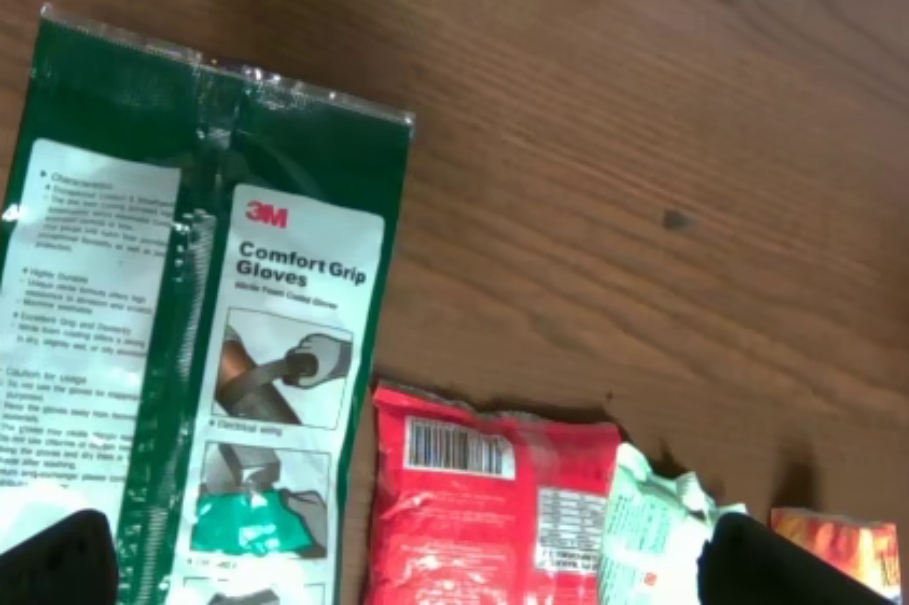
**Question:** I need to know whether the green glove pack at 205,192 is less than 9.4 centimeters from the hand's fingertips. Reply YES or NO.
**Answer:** NO

